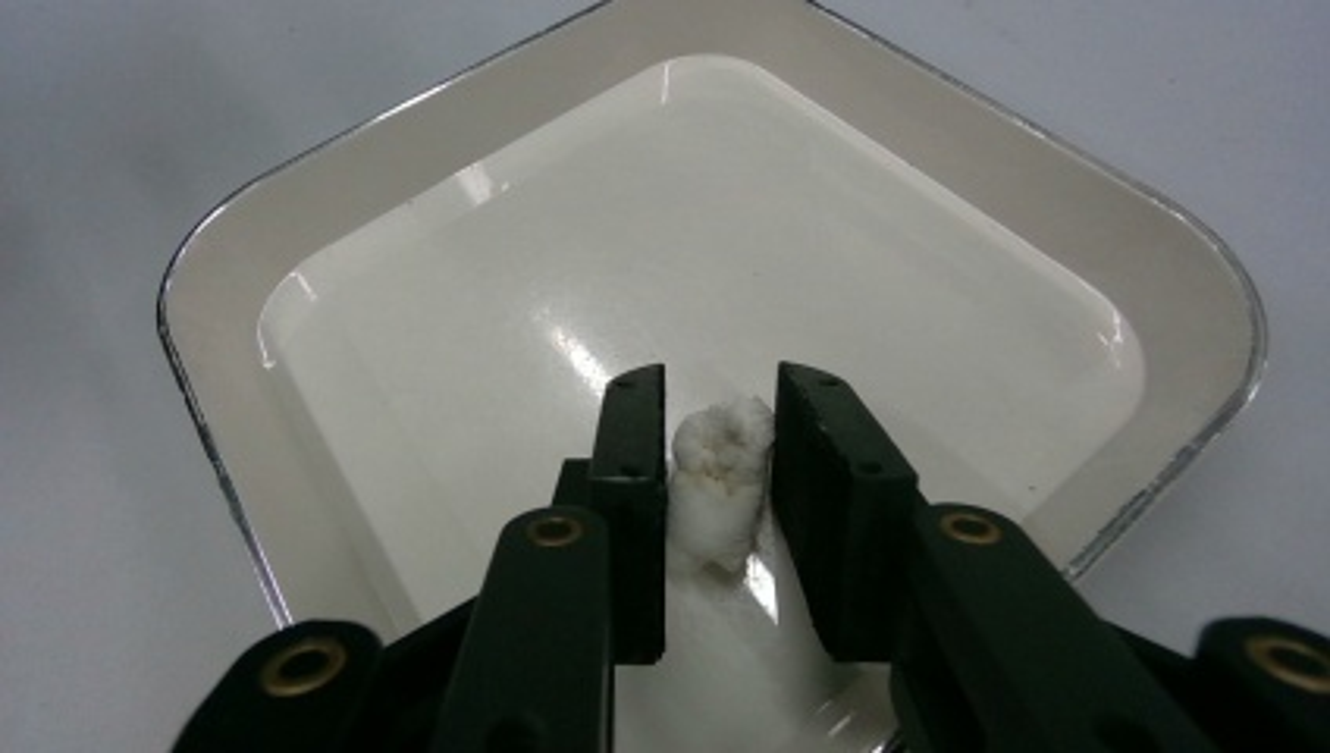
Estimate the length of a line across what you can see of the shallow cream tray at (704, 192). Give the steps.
Actual size ≈ 17.7 cm
Opposite edges: (166, 349), (1225, 252)
Size in pixels = √((1225 - 166)² + (349 - 252)²) = 1063 px
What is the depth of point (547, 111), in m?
0.17
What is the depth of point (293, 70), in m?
0.19
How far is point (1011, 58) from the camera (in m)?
0.17
